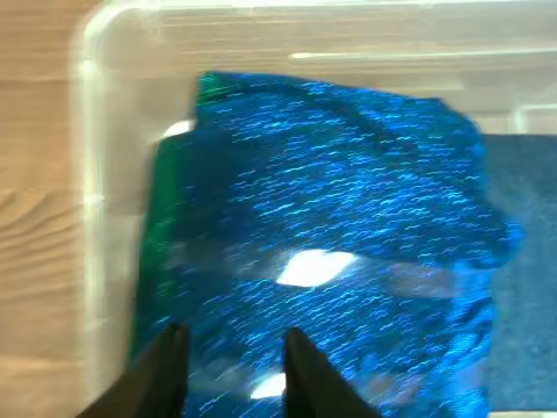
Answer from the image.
| planar TCP move to the container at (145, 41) | Left 7.1 cm; up 6.2 cm. |
| the container distance along gripper axis | 25.9 cm. |
